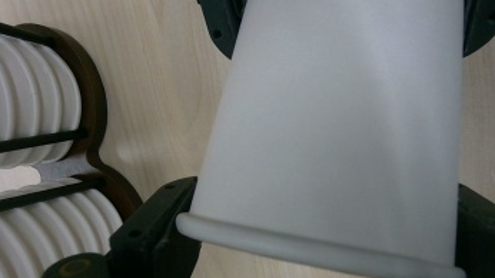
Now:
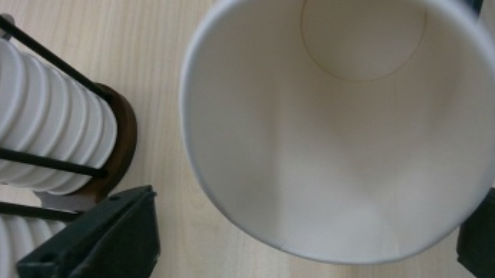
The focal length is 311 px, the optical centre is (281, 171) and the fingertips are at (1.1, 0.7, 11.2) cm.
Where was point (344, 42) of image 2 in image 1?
out of view
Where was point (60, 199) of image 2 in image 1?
[55, 165]
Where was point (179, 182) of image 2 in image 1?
[165, 126]
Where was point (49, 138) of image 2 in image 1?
[5, 119]
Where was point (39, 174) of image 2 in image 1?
[18, 154]
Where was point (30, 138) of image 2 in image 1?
out of view
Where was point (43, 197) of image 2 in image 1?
[39, 167]
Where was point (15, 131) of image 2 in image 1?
out of view
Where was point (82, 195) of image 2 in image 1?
[72, 157]
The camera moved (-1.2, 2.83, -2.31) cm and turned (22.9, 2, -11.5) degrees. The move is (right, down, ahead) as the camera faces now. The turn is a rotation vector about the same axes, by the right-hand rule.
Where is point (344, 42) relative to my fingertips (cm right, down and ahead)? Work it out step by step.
Same point in image 1: out of view, so can't triangulate
Estimated depth ≈ 8.8 cm
Right of the camera = (x - centre x) * depth / focal length = (344 - 281) * 8.8 / 311 = 1.8 cm
Down from the camera = (y - centre y) * depth / focal length = (42 - 171) * 8.8 / 311 = -3.7 cm
Offset = (right, down, depth) - fingertips = (1.8, -3.7, 8.8) - (1.1, 0.7, 11.2) = (0.7, -4.4, -2.4) cm
Would closing now pinch that exact spot? no
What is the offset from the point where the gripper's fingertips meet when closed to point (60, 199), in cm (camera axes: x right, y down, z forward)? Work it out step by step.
Same point in image 1: (55, 165)
Lens distortion: small
Without the rotation = (55, 165) rotated by (-22.9, -2, 11.5) degrees = (20, 244)
Disparity in y = 244 - 199 = 45 px
Pixels from centre = 244 - 171 = 73 px
Depth = (focal length * move down - pixels from centre * move ahead) / disparity = (311 * 2.83 - 73 * (-2.31)) / 45 = (880.13 - (-168.63)) / 45 = 1048.76 / 45 = 23.3 cm
Right of the camera ≈ -16.8 cm
Down from the camera ≈ 2.1 cm
Offset = (right, down, depth) - fingertips = (-16.8, 2.1, 23.3) - (1.1, 0.7, 11.2) = (-17.9, 1.4, 12.1) cm
Would closing now pinch that exact spot? no
